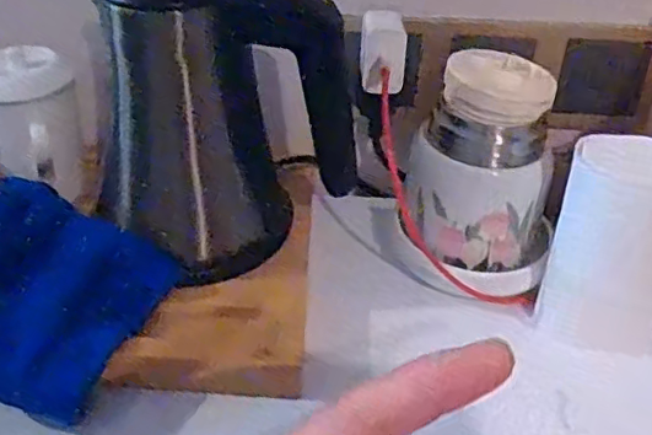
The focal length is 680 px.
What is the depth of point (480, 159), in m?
0.44
